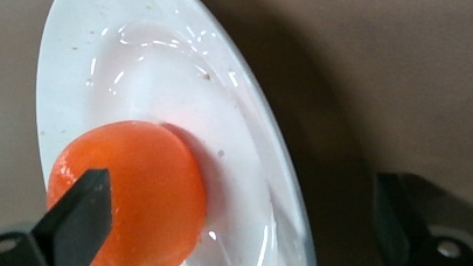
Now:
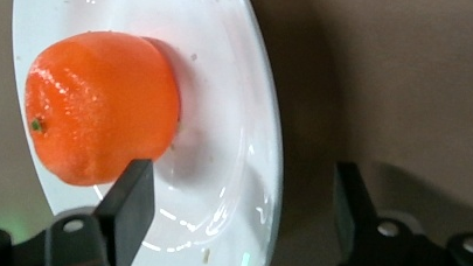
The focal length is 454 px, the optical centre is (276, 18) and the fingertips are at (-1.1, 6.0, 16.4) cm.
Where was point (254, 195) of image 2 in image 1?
out of view
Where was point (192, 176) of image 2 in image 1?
out of view
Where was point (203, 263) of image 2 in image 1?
out of view
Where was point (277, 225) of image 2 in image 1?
out of view
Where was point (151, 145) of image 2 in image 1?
[177, 251]
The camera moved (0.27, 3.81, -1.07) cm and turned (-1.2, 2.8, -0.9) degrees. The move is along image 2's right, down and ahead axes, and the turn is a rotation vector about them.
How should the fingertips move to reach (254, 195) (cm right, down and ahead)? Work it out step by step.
In image 1: out of view, so can't triangulate
Depth by eye ≈ 17.4 cm
Right of the camera = (x − centre x) × depth / focal length = (254 − 276) × 17.4 / 454 = -0.8 cm
Down from the camera = (y − centre y) × depth / focal length = (195 − 18) × 17.4 / 454 = 6.8 cm
Offset = (right, down, depth) − fingertips = (-0.8, 6.8, 17.4) − (-1.1, 6.0, 16.4) = (0.3, 0.8, 1.0) cm
If I closed now, would that point be between the fingertips? maybe
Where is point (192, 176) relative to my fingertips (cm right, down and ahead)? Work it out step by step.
In image 1: out of view, so can't triangulate
Depth by eye ≈ 22.5 cm
Right of the camera = (x − centre x) × depth / focal length = (192 − 276) × 22.5 / 454 = -4.2 cm
Down from the camera = (y − centre y) × depth / focal length = (176 − 18) × 22.5 / 454 = 7.8 cm
Offset = (right, down, depth) − fingertips = (-4.2, 7.8, 22.5) − (-1.1, 6.0, 16.4) = (-3.1, 1.8, 6.1) cm
If I closed now, would that point be between the fingertips? no
